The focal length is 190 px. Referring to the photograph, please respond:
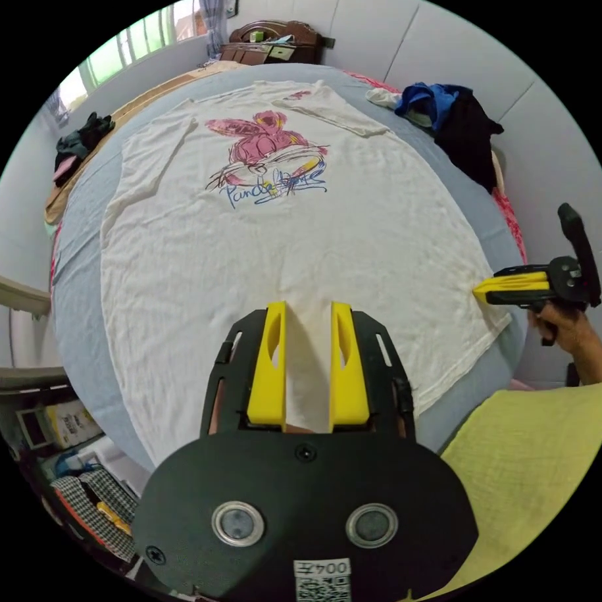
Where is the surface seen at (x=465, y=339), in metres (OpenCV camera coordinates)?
(0.237, 0.053, 0.197)

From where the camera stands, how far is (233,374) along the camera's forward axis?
74 mm

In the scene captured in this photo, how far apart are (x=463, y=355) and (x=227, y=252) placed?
33.5cm

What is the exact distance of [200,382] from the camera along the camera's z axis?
0.161m

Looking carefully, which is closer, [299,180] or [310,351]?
[310,351]

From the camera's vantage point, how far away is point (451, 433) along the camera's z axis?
16.9 centimetres

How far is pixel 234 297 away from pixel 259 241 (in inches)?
2.62

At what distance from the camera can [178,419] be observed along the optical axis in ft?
0.488

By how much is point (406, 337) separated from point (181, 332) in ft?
0.810

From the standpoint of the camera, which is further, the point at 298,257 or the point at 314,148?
the point at 314,148

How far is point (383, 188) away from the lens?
22.9 cm

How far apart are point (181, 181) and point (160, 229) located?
8.4 centimetres

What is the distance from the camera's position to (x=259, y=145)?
0.226 m

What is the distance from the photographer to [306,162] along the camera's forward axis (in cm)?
22.5

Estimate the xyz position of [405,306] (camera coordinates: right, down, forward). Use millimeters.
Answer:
(123, 6, 196)

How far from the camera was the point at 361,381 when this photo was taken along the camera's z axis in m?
0.071

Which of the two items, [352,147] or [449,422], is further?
[352,147]

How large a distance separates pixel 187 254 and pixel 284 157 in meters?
0.191

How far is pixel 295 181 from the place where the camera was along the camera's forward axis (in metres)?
0.215

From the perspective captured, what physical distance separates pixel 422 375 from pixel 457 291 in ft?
0.441

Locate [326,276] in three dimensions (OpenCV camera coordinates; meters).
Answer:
(0.027, -0.026, 0.194)
